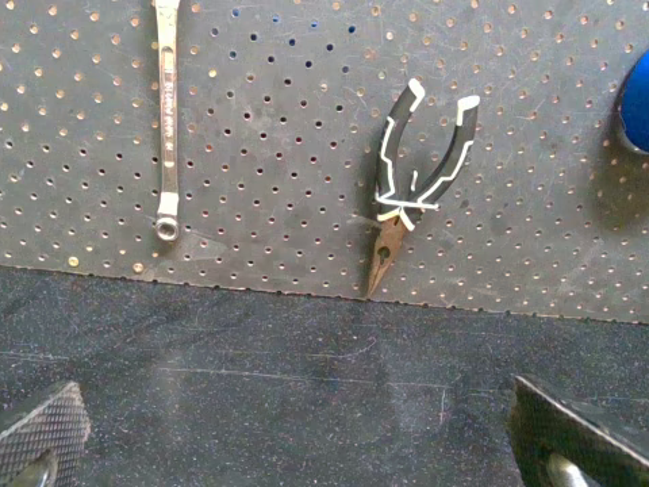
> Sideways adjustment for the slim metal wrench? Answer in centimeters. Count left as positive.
+9.8
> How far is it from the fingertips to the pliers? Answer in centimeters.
24.1
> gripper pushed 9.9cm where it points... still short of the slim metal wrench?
yes
